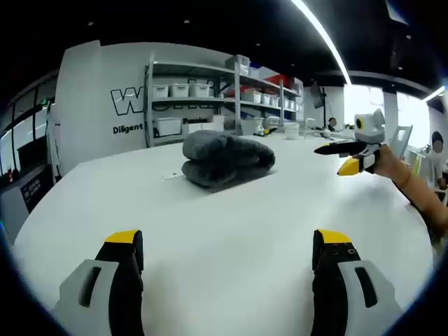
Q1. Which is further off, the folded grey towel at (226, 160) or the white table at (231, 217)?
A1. folded grey towel

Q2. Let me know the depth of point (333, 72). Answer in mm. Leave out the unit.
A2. 3410

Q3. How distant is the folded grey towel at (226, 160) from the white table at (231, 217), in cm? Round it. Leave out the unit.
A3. 12

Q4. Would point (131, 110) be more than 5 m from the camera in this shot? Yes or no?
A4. no

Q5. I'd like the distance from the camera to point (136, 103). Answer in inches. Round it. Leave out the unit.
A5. 77

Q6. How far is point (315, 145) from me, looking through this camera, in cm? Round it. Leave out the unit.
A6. 82

